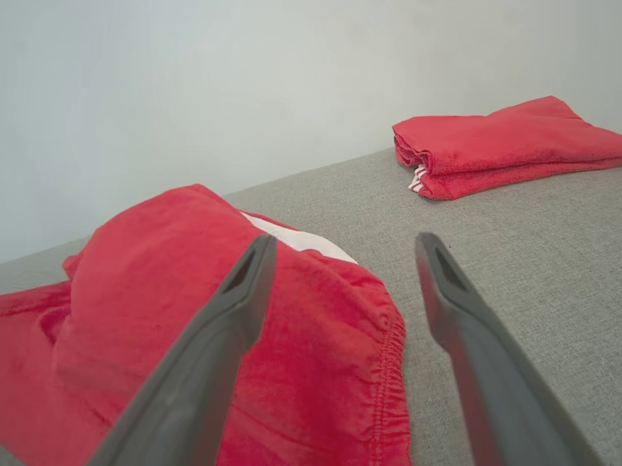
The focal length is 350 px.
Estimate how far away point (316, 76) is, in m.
0.56
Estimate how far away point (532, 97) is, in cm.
62.9
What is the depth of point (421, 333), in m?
0.20
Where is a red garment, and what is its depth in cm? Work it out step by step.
Location: (531, 142)
Edges: (401, 163), (609, 131)
Span in pixels = √((609 − 401)² + (163 − 131)²) = 210 px
Real span ≈ 20.6 cm
Distance from the camera = focal length × real span / span in pixels = 350 × 20.6 / 210 = 34.3 cm
